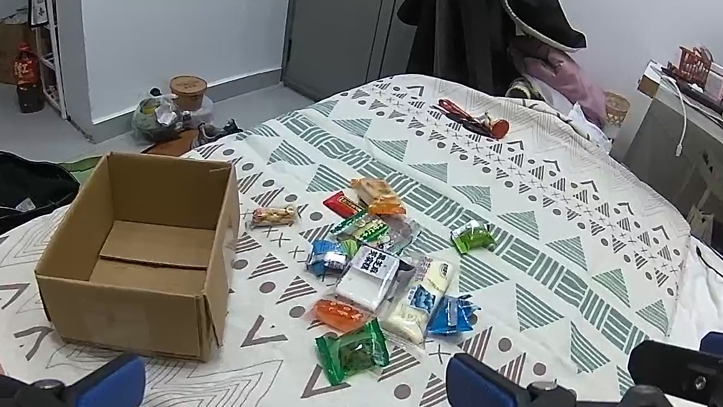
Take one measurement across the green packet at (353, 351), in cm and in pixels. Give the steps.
Real size ≈ 6.1 cm
Opposite edges: (321, 363), (385, 341)
Apparent size = √((385 - 321)² + (363 - 341)²) = 68 px
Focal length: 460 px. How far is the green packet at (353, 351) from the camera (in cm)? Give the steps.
Distance from the camera = focal length · real size / apparent size = 460 · 6.1 / 68 = 41.3 cm
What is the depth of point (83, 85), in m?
1.373
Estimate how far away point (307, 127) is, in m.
0.759
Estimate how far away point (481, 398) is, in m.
0.111
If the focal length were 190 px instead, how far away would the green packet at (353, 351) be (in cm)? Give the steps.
Distance from the camera = focal length · real size / apparent size = 190 · 6.1 / 68 = 17.0 cm
